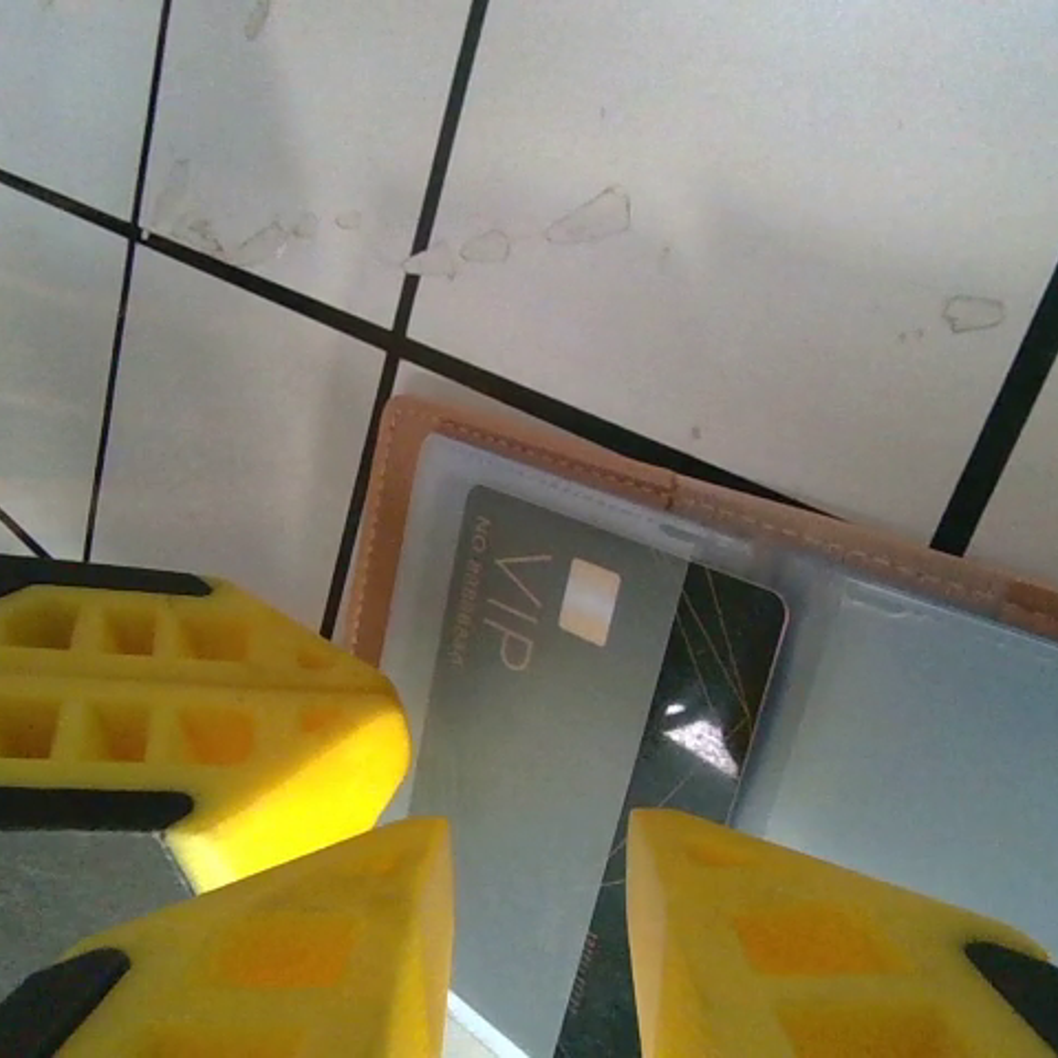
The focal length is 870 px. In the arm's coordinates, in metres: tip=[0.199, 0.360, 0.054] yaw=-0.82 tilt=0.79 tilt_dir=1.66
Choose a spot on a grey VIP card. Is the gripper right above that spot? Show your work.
Grey VIP card: pixel (552, 684)
Going straight down, the gripper lands at: (688, 785)
Error right in the picture ≈ -0.024 m
Error up in the picture ≈ 0.011 m
Picture right, in the arm's axes = (cos(yaw), sin(yaw)) = (cos(-0.82), sin(-0.82)) = (0.682, -0.731)
Picture up, in the arm's axes = (-sin(yaw), cos(yaw)) = (0.731, 0.682)
Move = error right × picture right + error up × picture up = -0.024 × (0.682, -0.731) + 0.011 × (0.731, 0.682) = (-0.008, 0.025) m
New position = tip + move = (0.199, 0.360) + (-0.008, 0.025) = (0.191, 0.385) m
Length of the move = √((-0.008)² + 0.025²) = 0.026 m
Lined up (within 0.02 m)? 0.026 ≥ 0.02, so no
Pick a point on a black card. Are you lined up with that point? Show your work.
Black card: pixel (713, 660)
Going straight down, the gripper lands at: (688, 785)
Error right in the picture ≈ 0.004 m
Error up in the picture ≈ 0.017 m
Picture right, in the arm's axes = (cos(yaw), sin(yaw)) = (cos(-0.82), sin(-0.82)) = (0.682, -0.731)
Picture up, in the arm's axes = (-sin(yaw), cos(yaw)) = (0.731, 0.682)
Move = error right × picture right + error up × picture up = 0.004 × (0.682, -0.731) + 0.017 × (0.731, 0.682) = (0.015, 0.009) m
New position = tip + move = (0.199, 0.360) + (0.015, 0.009) = (0.214, 0.369) m
Length of the move = √(0.015² + 0.009²) = 0.017 m
Lined up (within 0.02 m)? 0.017 < 0.02, so yes
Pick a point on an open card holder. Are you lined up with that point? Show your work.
Open card holder: pixel (393, 497)
Going straight down, the gripper lands at: (688, 785)
Error right in the picture ≈ -0.059 m
Error up in the picture ≈ 0.041 m
Picture right, in the arm's axes = (cos(yaw), sin(yaw)) = (cos(-0.82), sin(-0.82)) = (0.682, -0.731)
Picture up, in the arm's axes = (-sin(yaw), cos(yaw)) = (0.731, 0.682)
Move = error right × picture right + error up × picture up = -0.059 × (0.682, -0.731) + 0.041 × (0.731, 0.682) = (-0.010, 0.071) m
New position = tip + move = (0.199, 0.360) + (-0.010, 0.071) = (0.189, 0.431) m
Length of the move = √((-0.010)² + 0.071²) = 0.072 m
Lined up (within 0.02 m)? 0.072 ≥ 0.02, so no
